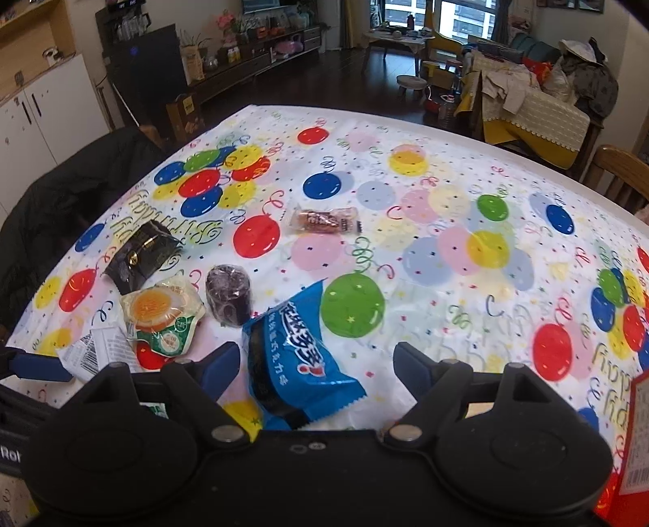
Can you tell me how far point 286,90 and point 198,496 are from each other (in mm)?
2903

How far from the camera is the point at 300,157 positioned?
32.4cm

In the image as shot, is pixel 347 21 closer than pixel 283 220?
No

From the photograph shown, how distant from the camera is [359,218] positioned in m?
0.262

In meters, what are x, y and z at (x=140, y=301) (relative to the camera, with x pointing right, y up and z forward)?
(-0.122, -0.017, 0.181)

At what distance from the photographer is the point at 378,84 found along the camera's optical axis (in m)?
2.423

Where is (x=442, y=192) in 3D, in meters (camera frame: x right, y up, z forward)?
(0.126, 0.086, 0.282)

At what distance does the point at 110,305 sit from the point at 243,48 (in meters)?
2.995

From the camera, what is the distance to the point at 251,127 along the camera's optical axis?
381 mm

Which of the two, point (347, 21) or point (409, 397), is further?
point (347, 21)

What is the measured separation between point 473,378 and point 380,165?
0.277 metres

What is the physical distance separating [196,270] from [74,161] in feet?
1.245

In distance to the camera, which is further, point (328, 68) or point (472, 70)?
point (328, 68)

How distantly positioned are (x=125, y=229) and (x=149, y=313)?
0.154m

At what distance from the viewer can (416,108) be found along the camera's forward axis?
2077 mm

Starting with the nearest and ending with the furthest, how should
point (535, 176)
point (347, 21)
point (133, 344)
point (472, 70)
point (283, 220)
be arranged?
point (133, 344)
point (283, 220)
point (535, 176)
point (472, 70)
point (347, 21)

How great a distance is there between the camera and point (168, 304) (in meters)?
0.181

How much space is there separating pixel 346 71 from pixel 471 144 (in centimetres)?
310.9

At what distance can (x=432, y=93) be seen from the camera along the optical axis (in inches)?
83.48

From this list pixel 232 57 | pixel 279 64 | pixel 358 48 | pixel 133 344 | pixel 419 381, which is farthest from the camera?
pixel 358 48

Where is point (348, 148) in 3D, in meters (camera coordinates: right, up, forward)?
(0.035, 0.150, 0.333)

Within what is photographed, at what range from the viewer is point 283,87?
2.402 m

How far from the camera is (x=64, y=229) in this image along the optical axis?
362 mm
